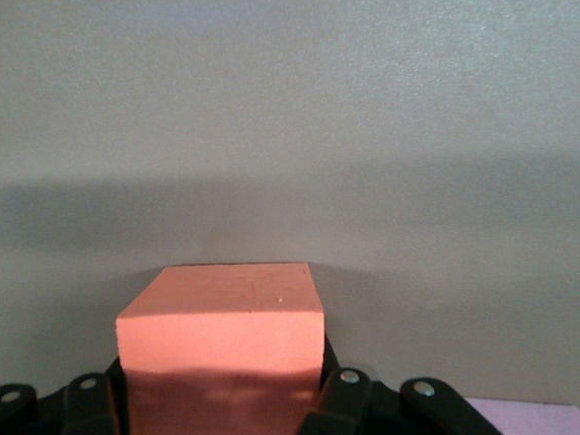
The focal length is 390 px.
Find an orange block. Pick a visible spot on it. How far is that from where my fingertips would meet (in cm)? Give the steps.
Where the fingertips would meet: at (231, 336), depth ≈ 16.4 cm
Orange block: at (220, 343), depth ≈ 10.8 cm
Forward = object depth − fingertip depth = 10.8 − 16.4 = -5.6 cm
Right of the fingertips ≈ 0.1 cm
Down from the fingertips ≈ -1.8 cm
Distance = √(forward² + right² + down²) = √((-5.6)² + 0.1² + (-1.8)²) = 5.9 cm
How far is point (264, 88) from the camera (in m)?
0.161
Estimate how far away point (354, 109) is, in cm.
16.1
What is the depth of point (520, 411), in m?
0.177
